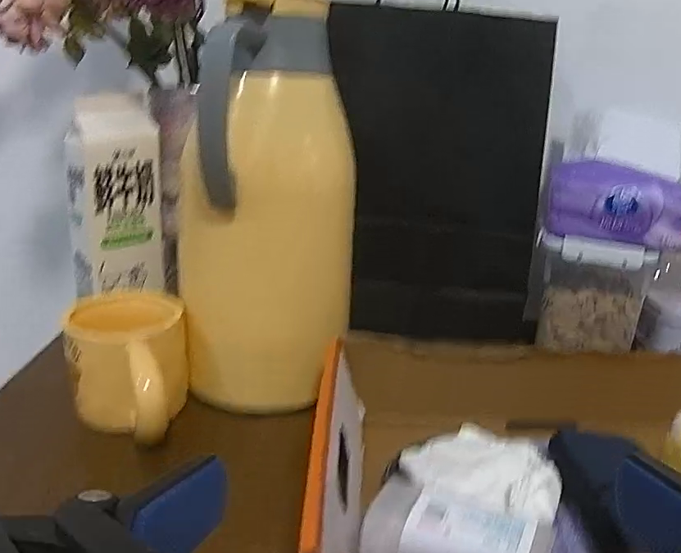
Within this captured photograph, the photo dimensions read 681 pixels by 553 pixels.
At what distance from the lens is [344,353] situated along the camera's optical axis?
17.08 inches

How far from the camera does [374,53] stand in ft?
1.751

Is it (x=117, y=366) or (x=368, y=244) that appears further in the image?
(x=368, y=244)

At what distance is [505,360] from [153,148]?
1.153 feet

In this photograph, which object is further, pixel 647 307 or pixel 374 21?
pixel 647 307

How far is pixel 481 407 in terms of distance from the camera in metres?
0.445

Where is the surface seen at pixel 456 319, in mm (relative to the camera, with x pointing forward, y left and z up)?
(582, -112, -41)

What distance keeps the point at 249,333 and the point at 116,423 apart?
0.397 ft

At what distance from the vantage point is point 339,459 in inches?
13.08

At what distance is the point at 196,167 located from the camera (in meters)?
0.425

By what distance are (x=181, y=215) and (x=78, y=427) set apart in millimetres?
178

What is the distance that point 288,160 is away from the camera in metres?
0.419

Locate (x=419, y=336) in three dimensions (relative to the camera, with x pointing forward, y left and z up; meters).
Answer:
(0.590, -0.077, -0.058)

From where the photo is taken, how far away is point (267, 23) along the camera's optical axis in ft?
1.338

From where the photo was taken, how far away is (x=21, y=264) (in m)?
0.731

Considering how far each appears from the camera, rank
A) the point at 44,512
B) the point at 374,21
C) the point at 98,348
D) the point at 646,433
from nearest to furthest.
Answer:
the point at 44,512, the point at 98,348, the point at 646,433, the point at 374,21

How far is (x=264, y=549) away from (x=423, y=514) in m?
0.114
